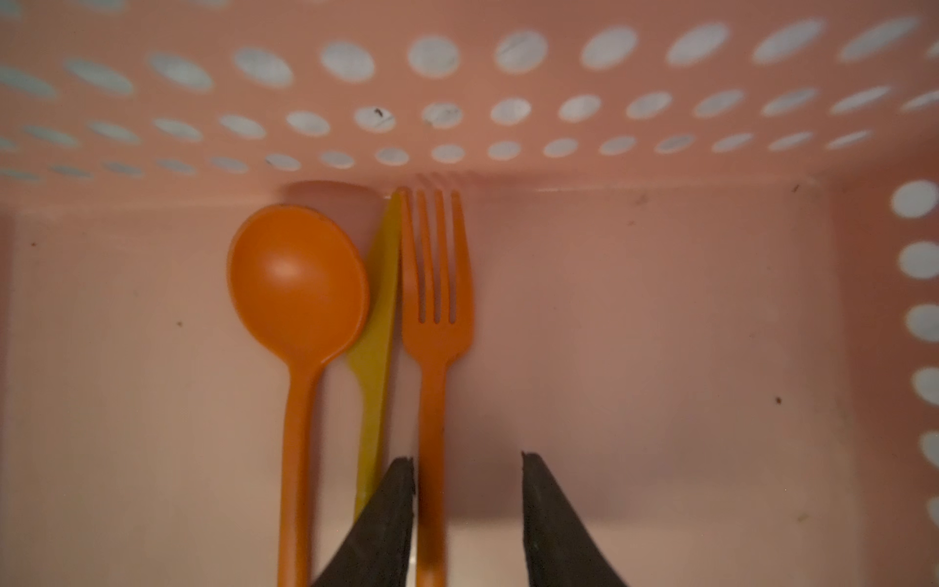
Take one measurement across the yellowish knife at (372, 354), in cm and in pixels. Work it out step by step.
Physical size ≈ 1.4 cm
Endpoints: (346, 352), (390, 356)
Size in the image = √((390 - 346)² + (356 - 352)²) = 44 px
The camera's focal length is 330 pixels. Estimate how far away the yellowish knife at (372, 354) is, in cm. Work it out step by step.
Distance from the camera = focal length · physical size / size in the image = 330 · 1.4 / 44 = 10.5 cm
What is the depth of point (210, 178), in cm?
9.4
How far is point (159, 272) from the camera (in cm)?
10.5
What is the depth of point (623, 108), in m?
0.074
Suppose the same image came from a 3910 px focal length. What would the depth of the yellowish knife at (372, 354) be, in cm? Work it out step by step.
Distance from the camera = focal length · physical size / size in the image = 3910 · 1.4 / 44 = 124.4 cm
